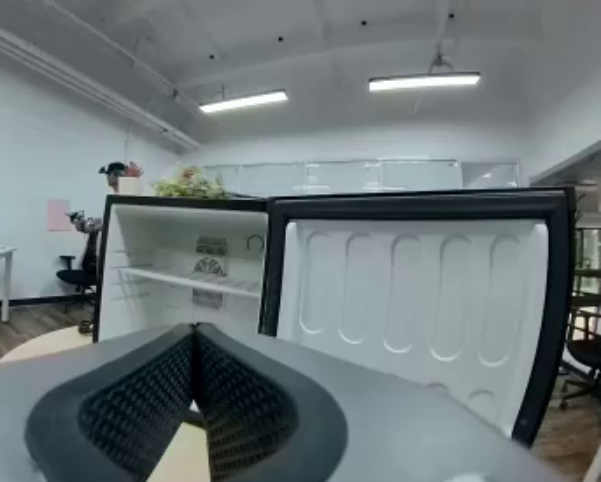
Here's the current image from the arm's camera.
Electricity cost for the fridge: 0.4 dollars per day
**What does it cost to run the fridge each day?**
Running the fridge costs 0.4 dollars per day.

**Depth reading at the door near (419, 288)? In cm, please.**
36

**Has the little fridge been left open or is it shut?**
The little fridge is wide open.

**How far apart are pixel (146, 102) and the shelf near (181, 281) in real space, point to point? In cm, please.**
415

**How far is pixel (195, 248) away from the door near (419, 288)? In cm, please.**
57

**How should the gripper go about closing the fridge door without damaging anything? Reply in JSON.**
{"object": "fridge door", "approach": "push the free edge gently, away from the hinge", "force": "light and steady", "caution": "keep the fingers clear of the gap and avoid shaking the plants on top"}

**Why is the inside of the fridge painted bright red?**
It isn't red; it's white.

